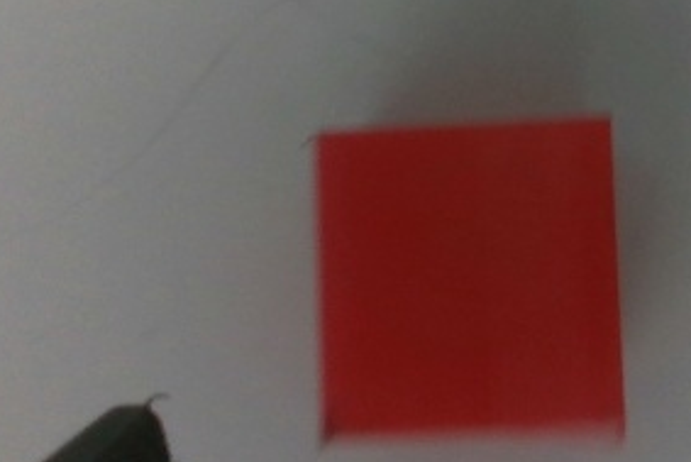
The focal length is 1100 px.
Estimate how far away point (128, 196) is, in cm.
24.0
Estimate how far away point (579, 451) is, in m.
0.234
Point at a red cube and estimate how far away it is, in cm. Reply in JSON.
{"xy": [465, 211], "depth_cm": 18.2}
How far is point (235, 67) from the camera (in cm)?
24.1
